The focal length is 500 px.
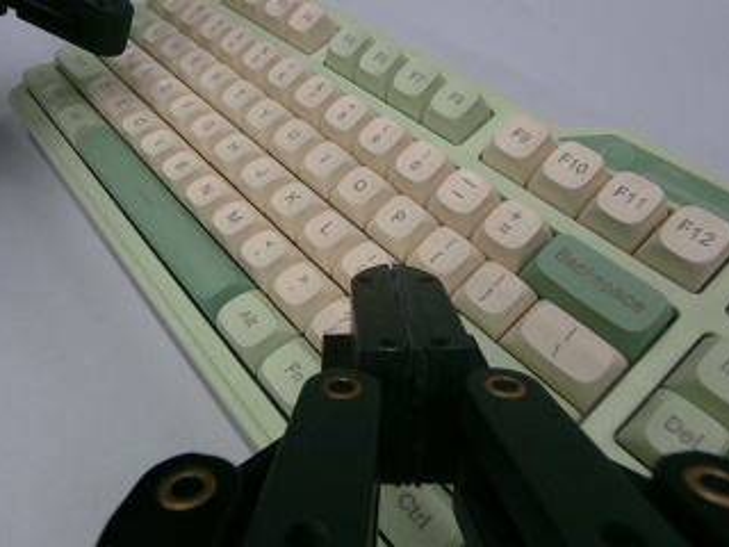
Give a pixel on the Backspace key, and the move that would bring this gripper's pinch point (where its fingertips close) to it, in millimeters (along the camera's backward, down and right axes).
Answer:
[598, 297], offset (-19, 0, 56)

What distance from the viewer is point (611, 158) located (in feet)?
0.52

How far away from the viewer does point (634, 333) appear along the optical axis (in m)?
0.13

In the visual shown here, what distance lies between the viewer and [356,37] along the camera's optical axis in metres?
0.20

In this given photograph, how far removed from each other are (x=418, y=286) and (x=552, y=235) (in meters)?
0.08

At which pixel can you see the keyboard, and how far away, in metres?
[208,147], 0.191 metres

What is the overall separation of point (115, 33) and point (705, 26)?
0.855 feet

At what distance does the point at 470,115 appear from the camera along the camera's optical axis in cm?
17.1

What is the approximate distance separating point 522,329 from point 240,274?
8.8cm

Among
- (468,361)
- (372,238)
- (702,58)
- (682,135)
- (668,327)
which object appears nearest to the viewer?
(468,361)

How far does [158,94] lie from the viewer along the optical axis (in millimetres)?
213

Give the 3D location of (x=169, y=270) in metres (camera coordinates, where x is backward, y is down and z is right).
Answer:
(-0.172, -0.001, -0.069)

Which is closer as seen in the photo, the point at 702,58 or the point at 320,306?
the point at 320,306

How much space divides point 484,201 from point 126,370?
0.451 feet

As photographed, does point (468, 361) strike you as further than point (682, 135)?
No

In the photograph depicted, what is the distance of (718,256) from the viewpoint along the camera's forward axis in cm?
13.0

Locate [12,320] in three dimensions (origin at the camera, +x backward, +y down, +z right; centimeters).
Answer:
(-19.5, 1.9, -14.3)

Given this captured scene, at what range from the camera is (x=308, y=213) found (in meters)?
0.17

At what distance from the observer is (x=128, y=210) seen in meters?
0.18
